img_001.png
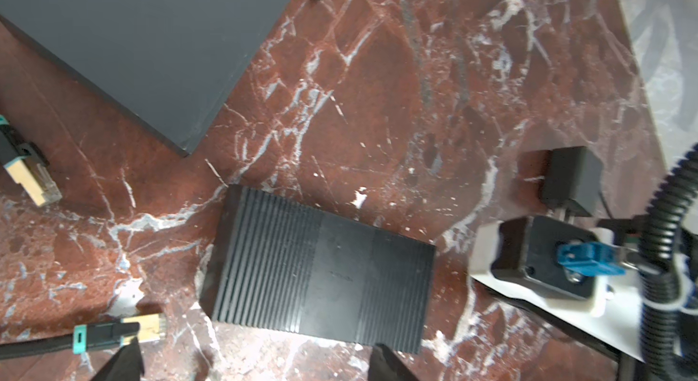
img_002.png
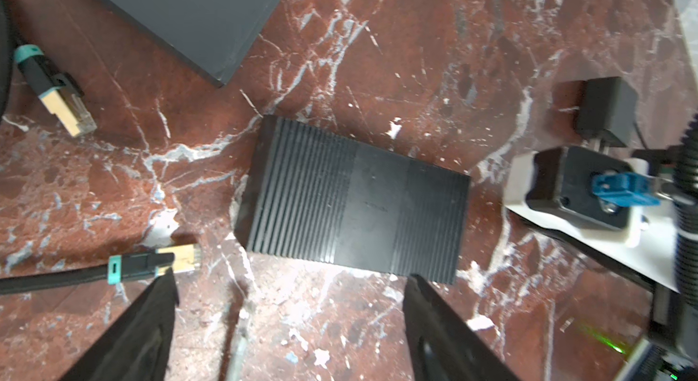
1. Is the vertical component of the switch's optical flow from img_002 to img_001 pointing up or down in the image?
Down.
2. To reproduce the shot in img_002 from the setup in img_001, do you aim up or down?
Down.
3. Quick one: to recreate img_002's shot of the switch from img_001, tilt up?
No.
